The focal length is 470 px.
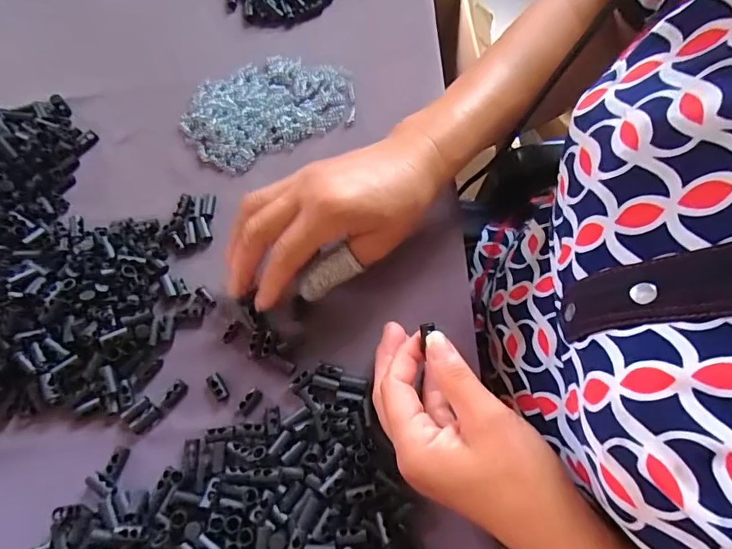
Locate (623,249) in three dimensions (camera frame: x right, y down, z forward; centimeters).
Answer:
(12.2, -1.2, 21.5)

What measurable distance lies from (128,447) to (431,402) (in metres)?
0.197

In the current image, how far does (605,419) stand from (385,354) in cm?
13.4

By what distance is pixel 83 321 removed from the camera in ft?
1.051

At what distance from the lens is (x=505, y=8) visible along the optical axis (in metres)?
1.576

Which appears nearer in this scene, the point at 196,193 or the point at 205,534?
the point at 205,534

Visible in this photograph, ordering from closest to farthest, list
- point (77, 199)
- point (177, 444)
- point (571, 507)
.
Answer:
1. point (571, 507)
2. point (177, 444)
3. point (77, 199)

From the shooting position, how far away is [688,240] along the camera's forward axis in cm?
19.3

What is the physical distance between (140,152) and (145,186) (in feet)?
0.107

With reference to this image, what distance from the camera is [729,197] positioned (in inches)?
7.15

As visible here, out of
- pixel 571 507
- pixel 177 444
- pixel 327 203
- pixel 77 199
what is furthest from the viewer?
pixel 77 199

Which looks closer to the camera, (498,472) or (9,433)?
(498,472)

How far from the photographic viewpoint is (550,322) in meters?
0.290

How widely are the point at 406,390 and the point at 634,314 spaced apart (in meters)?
0.122

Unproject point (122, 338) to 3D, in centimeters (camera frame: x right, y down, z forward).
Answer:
(-16.0, 4.2, 31.5)

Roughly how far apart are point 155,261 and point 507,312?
258mm

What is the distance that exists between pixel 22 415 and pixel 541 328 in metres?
0.344

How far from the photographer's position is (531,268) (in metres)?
0.326

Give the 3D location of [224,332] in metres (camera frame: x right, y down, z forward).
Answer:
(-0.099, 0.041, 0.334)

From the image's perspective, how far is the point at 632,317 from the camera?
20.3 cm

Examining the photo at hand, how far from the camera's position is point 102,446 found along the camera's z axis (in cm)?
30.9

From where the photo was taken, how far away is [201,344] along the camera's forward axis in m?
0.331

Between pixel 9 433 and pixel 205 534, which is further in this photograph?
pixel 9 433
